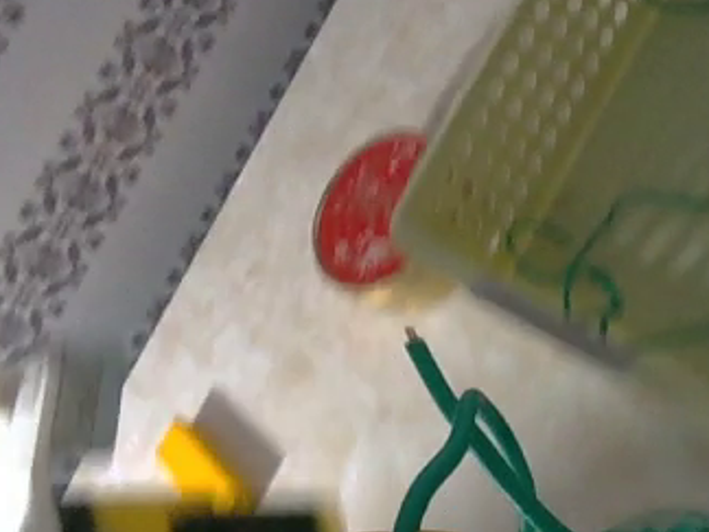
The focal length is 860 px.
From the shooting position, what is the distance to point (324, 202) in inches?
20.02

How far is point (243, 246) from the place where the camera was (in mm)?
617

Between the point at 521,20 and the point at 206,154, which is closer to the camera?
the point at 521,20

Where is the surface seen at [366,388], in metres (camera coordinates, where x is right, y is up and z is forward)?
(0.007, -0.069, 0.486)

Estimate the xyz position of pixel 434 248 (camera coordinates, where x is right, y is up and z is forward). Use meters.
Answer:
(0.036, 0.008, 0.381)

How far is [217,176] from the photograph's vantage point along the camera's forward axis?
72.6cm

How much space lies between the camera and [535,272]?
43.3cm

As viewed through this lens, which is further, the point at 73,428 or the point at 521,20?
the point at 521,20

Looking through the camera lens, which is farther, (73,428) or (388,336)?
(388,336)

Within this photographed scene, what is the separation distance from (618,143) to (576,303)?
0.09 metres

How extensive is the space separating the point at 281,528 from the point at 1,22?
0.45m

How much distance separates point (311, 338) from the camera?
1.745 ft

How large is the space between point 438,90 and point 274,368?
0.20m

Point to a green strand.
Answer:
[458,432]

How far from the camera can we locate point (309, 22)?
732mm

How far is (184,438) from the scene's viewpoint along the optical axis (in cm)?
55.4

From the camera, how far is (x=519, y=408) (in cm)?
41.4

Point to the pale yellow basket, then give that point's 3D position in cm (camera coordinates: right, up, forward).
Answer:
[535, 117], at (8.9, 7.3, 42.1)

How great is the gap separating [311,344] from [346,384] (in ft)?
0.14
